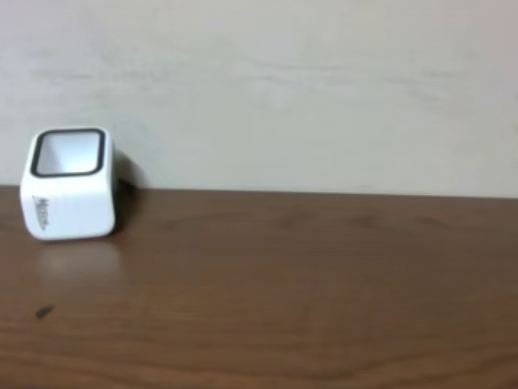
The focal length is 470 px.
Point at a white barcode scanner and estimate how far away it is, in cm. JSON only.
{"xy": [68, 175], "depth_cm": 47.6}
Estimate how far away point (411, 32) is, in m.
0.516
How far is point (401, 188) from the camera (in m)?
0.610
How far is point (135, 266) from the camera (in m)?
0.449
